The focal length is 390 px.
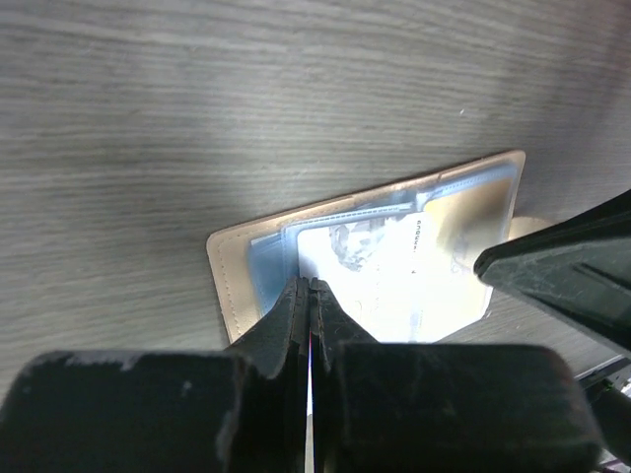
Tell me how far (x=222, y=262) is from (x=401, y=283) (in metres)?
0.09

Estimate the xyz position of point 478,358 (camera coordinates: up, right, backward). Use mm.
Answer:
(-10, 14, -33)

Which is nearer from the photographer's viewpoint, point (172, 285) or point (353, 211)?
point (172, 285)

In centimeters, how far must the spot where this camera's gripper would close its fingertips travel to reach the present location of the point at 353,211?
3.5

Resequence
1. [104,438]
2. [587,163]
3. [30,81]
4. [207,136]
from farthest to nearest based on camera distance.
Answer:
[587,163] → [207,136] → [30,81] → [104,438]

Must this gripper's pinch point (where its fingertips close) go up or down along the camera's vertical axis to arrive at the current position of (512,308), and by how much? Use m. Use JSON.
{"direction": "down", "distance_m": 0.030}

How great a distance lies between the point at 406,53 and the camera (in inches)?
5.42

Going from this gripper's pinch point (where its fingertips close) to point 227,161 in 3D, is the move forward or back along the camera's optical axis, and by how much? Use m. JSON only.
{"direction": "back", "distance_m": 0.027}

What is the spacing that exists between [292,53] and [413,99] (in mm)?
54

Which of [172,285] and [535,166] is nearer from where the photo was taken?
[172,285]

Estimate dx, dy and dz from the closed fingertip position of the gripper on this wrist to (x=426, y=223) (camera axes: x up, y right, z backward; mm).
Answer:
(25, 54, -29)

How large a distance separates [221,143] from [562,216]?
22.5cm

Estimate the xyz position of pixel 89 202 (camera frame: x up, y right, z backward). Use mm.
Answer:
(10, -64, -108)

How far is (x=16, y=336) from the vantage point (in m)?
0.11

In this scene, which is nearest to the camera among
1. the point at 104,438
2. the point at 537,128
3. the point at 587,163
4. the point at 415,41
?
the point at 104,438

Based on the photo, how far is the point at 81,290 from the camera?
0.383 ft

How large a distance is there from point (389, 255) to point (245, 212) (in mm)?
73

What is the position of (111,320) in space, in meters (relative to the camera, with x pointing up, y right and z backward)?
(-0.027, -0.067, -0.126)

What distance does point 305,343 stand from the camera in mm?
85

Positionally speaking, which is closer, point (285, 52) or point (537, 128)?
point (285, 52)

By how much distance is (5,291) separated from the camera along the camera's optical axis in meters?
0.11

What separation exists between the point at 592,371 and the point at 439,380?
0.52 meters

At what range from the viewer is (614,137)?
9.26 inches

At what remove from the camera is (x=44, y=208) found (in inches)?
4.06

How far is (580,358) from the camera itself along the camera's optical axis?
392 mm

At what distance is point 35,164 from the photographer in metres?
0.10
